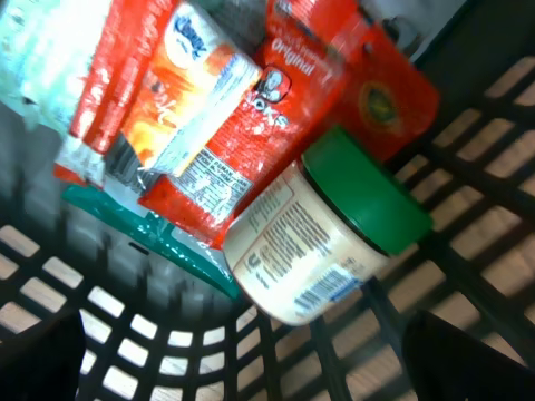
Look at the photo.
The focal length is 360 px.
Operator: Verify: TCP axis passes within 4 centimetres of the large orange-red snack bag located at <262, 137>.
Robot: Yes.
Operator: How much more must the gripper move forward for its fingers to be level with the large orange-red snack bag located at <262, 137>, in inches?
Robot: 4.6 inches.
